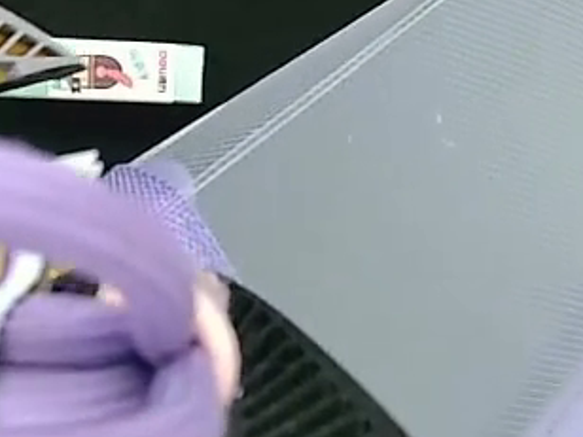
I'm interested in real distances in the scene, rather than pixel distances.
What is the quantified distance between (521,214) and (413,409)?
0.054 meters

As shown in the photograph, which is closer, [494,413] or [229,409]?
[229,409]

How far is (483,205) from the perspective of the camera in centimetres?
21.2

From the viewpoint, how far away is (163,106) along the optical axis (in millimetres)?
252

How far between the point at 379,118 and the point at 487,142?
3.0 cm

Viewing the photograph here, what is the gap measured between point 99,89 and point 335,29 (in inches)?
2.94

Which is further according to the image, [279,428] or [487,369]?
[487,369]

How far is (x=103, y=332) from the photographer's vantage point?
0.070 metres

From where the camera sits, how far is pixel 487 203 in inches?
8.38

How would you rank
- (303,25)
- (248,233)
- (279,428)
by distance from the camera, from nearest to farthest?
1. (279,428)
2. (248,233)
3. (303,25)

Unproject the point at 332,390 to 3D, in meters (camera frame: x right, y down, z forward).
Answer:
(0.004, 0.016, 0.080)

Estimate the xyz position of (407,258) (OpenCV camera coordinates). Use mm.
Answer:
(27, 9, 204)

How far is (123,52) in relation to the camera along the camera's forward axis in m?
0.246

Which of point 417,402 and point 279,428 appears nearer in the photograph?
point 279,428

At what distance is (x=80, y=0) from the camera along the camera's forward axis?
244 mm

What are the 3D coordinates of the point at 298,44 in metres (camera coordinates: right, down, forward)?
(0.002, -0.053, 0.261)

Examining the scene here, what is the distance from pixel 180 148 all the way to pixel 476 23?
8.8cm

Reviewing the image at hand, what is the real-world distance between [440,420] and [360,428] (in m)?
0.134

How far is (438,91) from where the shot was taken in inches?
8.16

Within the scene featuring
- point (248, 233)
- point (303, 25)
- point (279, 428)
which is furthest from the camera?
point (303, 25)

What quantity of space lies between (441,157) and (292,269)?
0.157 ft

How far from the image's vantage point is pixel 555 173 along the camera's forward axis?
220 mm

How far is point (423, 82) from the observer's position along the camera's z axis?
205mm
